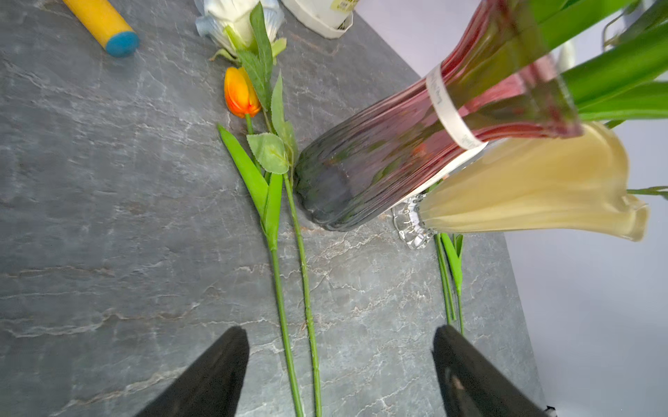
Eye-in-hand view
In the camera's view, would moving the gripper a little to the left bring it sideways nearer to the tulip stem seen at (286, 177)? yes
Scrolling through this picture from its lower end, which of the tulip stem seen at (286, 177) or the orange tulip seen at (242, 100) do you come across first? the tulip stem
